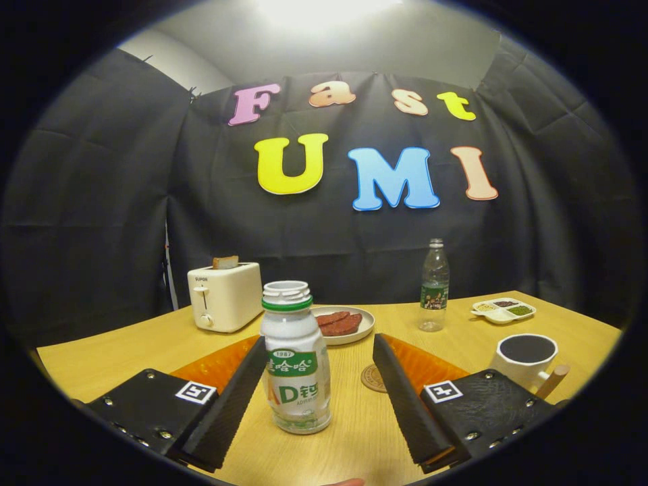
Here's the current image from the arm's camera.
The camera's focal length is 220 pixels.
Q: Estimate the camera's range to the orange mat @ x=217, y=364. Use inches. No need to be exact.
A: roughly 4 in
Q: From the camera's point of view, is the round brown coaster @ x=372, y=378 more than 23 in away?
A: no
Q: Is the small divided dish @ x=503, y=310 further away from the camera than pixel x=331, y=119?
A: no
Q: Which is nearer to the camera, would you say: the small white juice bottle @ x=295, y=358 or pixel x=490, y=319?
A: the small white juice bottle @ x=295, y=358
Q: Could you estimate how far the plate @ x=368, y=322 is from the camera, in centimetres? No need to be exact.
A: roughly 41 cm
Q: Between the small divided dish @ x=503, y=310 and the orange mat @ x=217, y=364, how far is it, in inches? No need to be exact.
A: roughly 22 in
